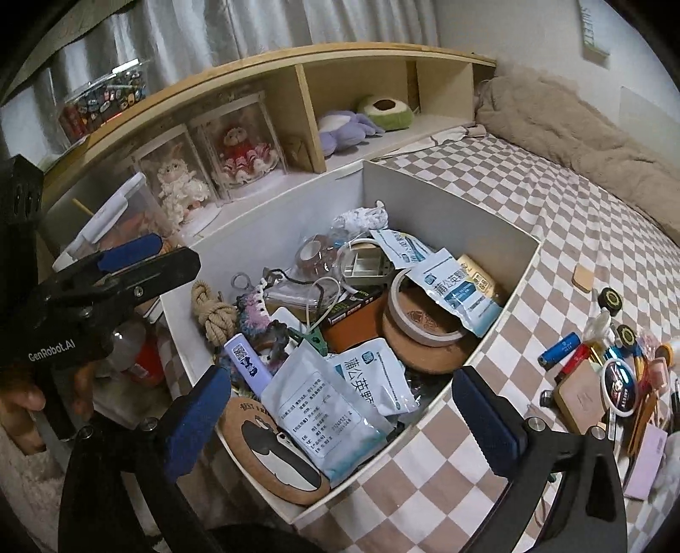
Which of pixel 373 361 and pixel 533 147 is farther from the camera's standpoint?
pixel 533 147

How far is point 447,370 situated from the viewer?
20.8cm

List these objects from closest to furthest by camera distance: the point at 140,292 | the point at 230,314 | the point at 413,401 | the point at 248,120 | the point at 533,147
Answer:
the point at 140,292 < the point at 413,401 < the point at 230,314 < the point at 248,120 < the point at 533,147

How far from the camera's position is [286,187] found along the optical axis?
505 mm

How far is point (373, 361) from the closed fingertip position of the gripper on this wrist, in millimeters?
77

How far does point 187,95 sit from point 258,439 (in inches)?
17.87

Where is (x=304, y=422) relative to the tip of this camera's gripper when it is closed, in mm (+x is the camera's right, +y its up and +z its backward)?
(-29, -59, -48)

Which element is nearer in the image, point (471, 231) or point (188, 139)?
point (471, 231)

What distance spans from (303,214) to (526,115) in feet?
2.805

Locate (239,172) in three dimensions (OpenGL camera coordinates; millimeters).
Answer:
(-221, 257, -489)

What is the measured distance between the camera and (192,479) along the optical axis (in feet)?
0.666

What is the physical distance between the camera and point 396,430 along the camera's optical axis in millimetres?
178

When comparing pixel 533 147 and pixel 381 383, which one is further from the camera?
pixel 533 147

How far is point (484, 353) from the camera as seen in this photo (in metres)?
0.261

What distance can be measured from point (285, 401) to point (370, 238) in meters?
0.237

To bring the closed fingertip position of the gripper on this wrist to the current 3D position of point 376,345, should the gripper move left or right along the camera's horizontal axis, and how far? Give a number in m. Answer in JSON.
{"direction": "right", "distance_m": 0.027}

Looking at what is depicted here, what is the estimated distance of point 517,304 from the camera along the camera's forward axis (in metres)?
0.297

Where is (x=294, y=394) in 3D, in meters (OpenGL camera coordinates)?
(-0.036, -0.077, -0.185)

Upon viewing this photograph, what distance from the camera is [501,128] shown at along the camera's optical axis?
64.2cm

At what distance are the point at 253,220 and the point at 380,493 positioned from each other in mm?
310

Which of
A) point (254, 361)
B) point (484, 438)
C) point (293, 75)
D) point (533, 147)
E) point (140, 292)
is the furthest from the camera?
point (533, 147)

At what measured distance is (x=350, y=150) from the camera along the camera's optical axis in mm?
595

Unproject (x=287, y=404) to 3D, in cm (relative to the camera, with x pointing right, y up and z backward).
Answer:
(-4.1, -8.4, -18.3)

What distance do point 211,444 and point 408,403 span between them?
0.711 ft

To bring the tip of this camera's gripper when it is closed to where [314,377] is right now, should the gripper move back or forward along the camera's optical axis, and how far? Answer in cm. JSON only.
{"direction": "forward", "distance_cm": 5.6}

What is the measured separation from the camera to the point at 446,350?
220 mm

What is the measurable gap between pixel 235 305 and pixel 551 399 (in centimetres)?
38.2
